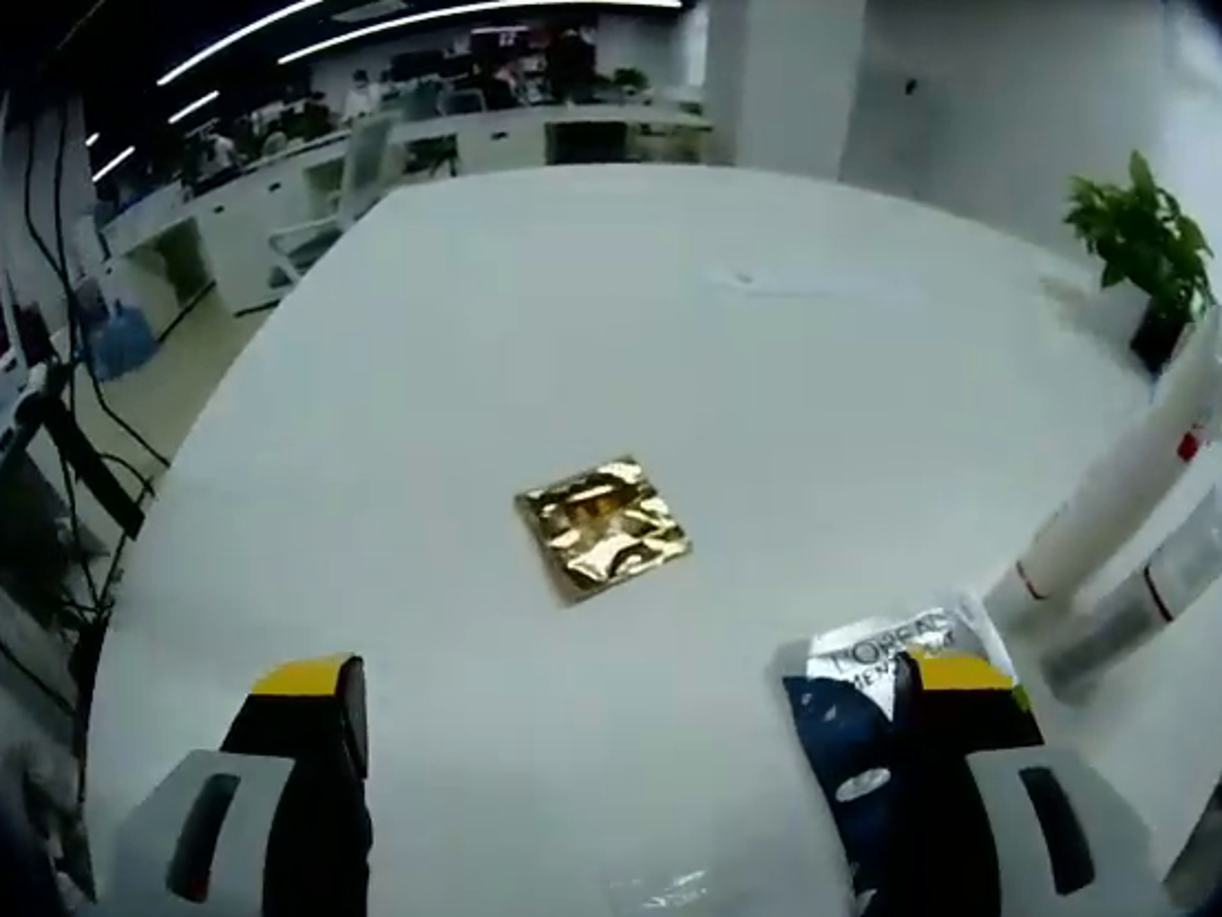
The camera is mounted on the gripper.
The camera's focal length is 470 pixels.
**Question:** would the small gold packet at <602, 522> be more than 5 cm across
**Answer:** yes

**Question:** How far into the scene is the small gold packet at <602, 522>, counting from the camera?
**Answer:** 21.3 cm

